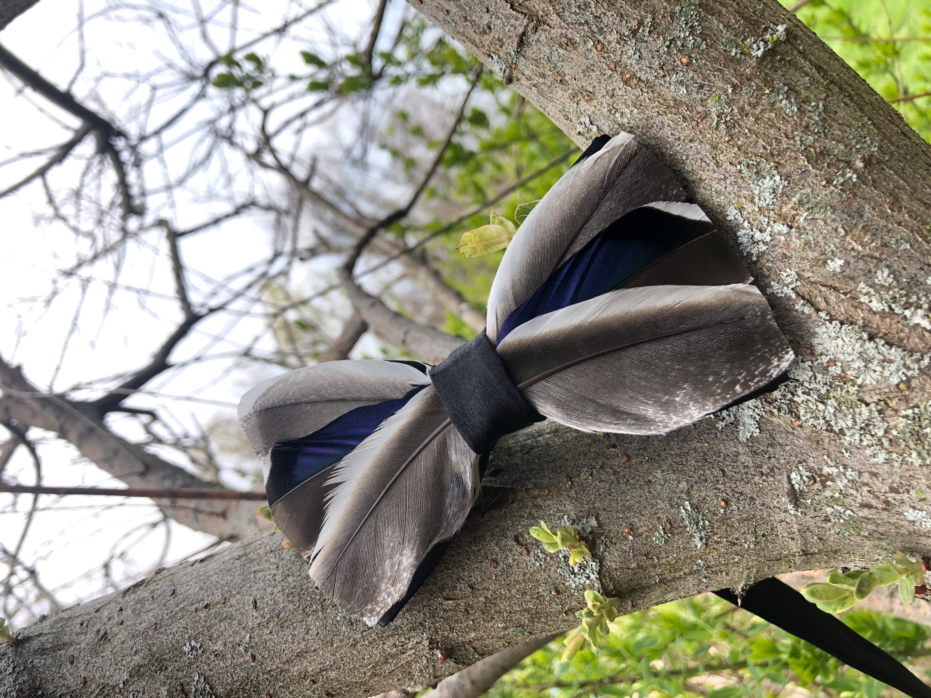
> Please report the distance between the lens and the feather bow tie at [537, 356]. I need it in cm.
16.0 cm.
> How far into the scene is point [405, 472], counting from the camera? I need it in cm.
17.3 cm.
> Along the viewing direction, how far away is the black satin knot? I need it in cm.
16.3 cm.
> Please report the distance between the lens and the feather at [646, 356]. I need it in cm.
15.3 cm.
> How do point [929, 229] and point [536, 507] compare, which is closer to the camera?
Point [929, 229].
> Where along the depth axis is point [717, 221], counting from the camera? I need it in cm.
16.0 cm.
